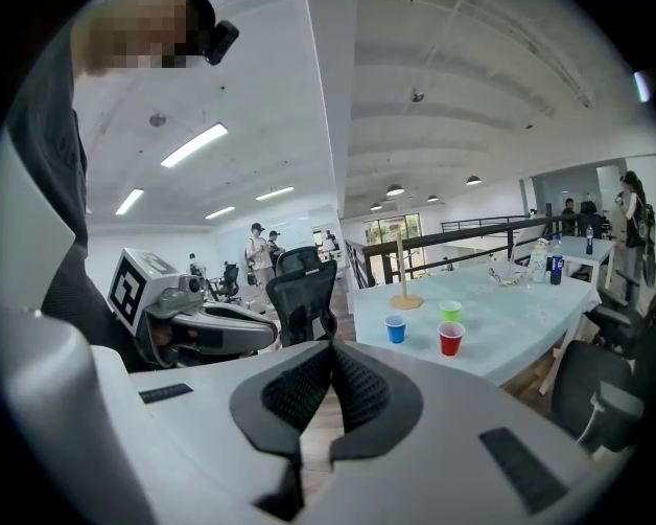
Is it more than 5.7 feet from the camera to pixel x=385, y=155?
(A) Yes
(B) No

(A)

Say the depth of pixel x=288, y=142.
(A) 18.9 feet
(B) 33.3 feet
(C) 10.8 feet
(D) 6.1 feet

(C)

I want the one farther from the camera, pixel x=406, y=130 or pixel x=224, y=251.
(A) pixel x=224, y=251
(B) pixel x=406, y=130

(A)

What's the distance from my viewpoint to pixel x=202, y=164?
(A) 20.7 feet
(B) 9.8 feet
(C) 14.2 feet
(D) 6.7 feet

(B)

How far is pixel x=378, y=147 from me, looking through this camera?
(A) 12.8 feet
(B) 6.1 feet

(A)

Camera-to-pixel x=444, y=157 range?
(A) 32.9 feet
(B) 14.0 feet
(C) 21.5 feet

(B)

